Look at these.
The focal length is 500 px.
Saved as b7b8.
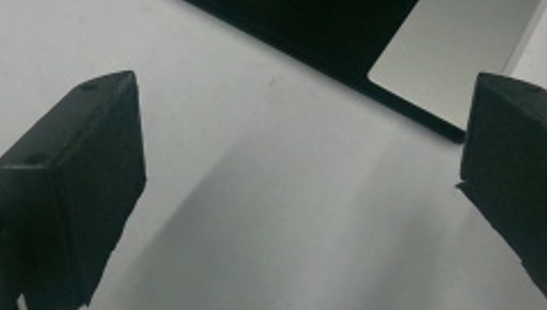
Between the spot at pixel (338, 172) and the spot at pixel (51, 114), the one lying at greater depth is the spot at pixel (338, 172).
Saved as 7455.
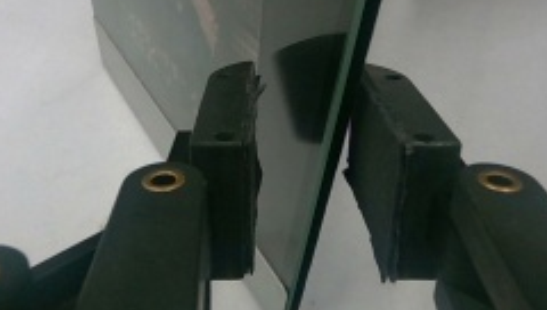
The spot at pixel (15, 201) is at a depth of 0.20 metres.
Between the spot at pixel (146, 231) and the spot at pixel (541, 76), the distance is 0.19 metres.
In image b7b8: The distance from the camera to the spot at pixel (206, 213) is 0.11 metres.
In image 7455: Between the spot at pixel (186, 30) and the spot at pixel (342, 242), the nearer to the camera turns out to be the spot at pixel (186, 30).
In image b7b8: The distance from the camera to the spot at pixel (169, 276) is 0.11 metres.
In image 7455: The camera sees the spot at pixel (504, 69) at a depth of 0.21 metres.
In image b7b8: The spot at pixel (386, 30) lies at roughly 0.14 metres from the camera.
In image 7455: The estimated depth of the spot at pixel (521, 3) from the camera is 0.23 metres.
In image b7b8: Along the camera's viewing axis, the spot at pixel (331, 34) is 0.14 metres out.
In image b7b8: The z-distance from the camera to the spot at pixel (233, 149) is 0.12 metres.
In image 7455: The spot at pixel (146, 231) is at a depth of 0.07 metres.
